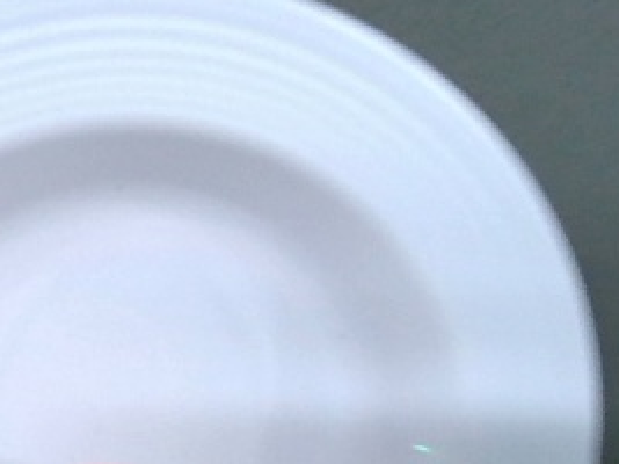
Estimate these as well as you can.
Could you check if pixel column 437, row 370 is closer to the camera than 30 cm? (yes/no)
Yes
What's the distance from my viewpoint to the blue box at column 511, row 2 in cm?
Not visible
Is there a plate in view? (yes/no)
Yes
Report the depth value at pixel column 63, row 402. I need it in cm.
21.4 cm
